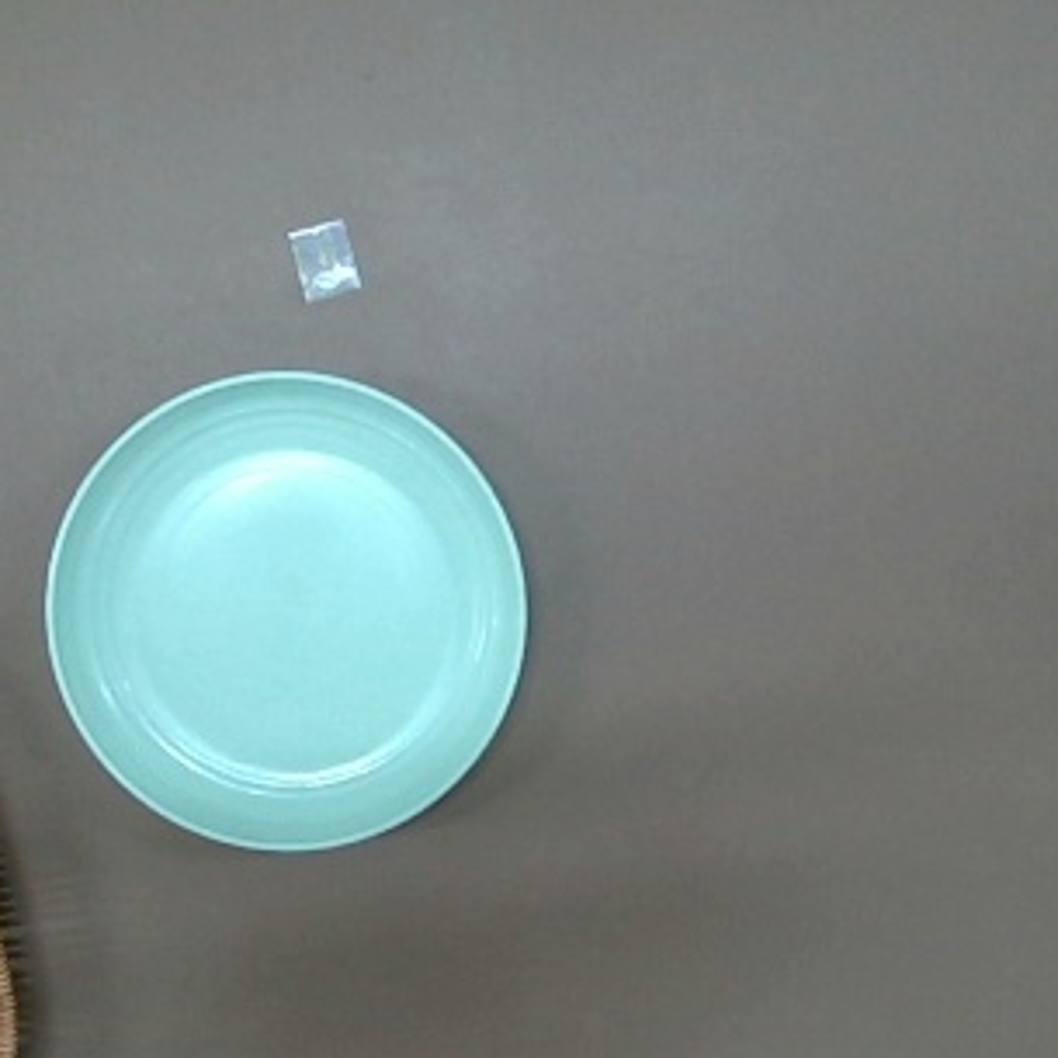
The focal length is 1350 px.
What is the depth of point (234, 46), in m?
0.554
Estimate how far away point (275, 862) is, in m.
0.587
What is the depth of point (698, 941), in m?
0.588
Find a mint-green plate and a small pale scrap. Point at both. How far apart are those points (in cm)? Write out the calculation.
Mint-green plate: pixel (282, 577), depth ≈ 56.9 cm
Small pale scrap: pixel (320, 248), depth ≈ 56.1 cm
Difference in the image plane ≈ 13.8 cm
Depth difference = 56.9 - 56.1 = 0.8 cm
Distance = sqrt(difference in the image plane^2 + depth difference^2) = sqrt(13.8^2 + 0.8^2) = 13.8 cm
